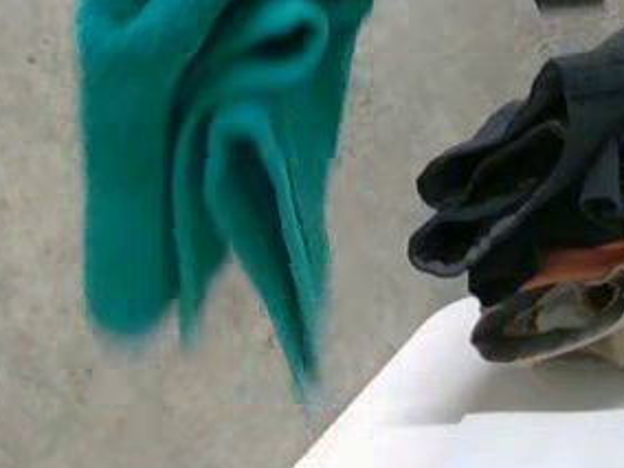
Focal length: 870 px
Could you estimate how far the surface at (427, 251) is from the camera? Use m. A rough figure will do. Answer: 0.64 m.
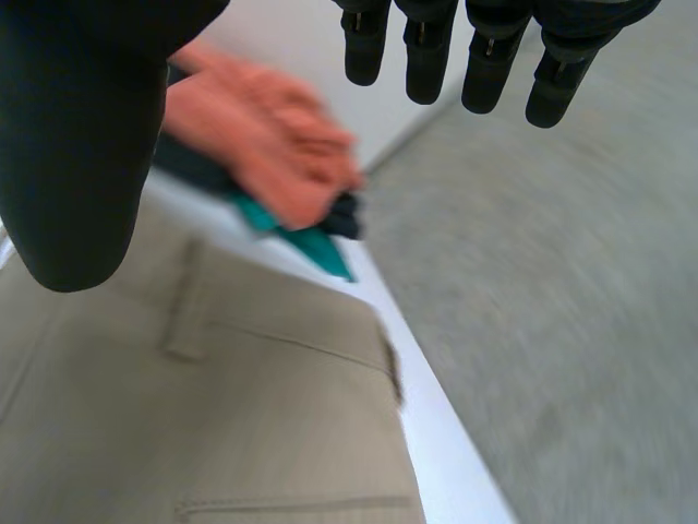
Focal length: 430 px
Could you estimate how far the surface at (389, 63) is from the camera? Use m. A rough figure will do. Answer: 0.78 m.
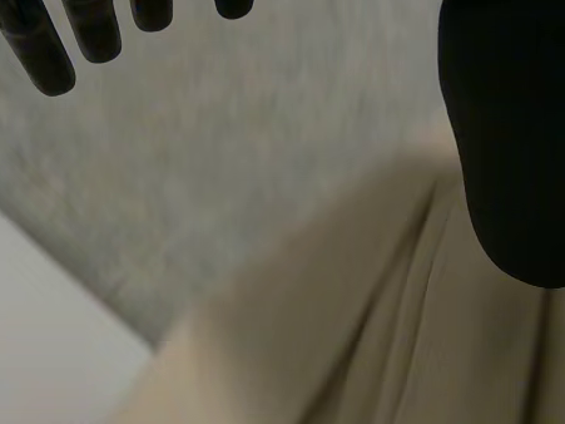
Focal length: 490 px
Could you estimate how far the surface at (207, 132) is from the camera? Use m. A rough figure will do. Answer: 0.52 m.
